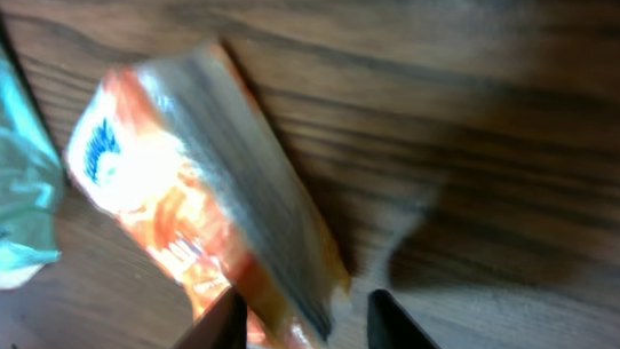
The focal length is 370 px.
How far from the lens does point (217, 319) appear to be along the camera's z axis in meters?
0.073

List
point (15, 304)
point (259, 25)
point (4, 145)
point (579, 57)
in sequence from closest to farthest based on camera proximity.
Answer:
point (579, 57) < point (259, 25) < point (4, 145) < point (15, 304)

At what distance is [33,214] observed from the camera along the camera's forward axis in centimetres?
14.8

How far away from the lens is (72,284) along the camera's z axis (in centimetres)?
22.2

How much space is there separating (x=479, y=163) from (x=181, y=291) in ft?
0.442

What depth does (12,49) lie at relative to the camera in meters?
0.132

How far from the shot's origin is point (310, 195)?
99 mm

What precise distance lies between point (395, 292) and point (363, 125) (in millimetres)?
49

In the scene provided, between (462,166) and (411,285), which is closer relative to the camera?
(462,166)

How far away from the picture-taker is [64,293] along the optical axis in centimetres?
23.8

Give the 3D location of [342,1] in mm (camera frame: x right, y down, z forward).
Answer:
(6, -33, 71)

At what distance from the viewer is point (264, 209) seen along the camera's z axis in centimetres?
8.2

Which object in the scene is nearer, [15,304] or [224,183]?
[224,183]

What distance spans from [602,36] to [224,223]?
74 millimetres

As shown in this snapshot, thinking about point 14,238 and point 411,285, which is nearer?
point 411,285

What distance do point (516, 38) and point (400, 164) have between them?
3.3 centimetres

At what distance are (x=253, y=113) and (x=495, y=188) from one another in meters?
0.056

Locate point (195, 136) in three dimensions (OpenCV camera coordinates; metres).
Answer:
(-0.023, -0.008, 0.075)

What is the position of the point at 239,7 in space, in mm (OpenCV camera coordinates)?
(-16, -37, 82)

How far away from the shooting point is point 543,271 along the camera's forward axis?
0.078 meters

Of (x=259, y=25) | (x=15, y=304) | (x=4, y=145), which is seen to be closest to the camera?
(x=259, y=25)

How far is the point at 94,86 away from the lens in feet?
0.395

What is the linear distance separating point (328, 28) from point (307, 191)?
4.1 centimetres
